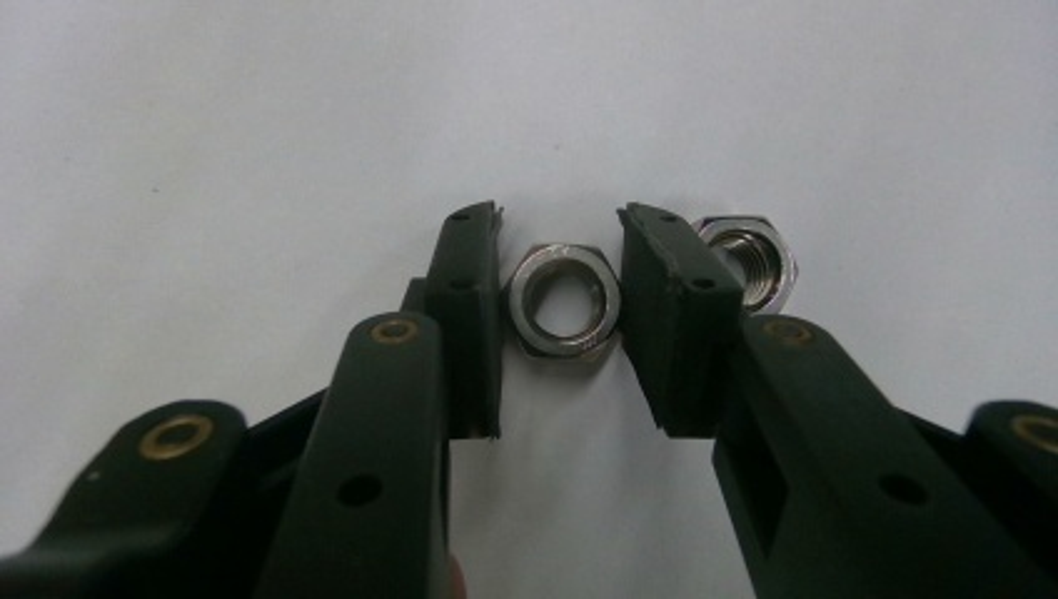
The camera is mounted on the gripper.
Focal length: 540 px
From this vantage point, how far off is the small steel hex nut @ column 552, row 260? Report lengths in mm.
89 millimeters
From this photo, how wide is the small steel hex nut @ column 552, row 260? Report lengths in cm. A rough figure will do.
2 centimeters
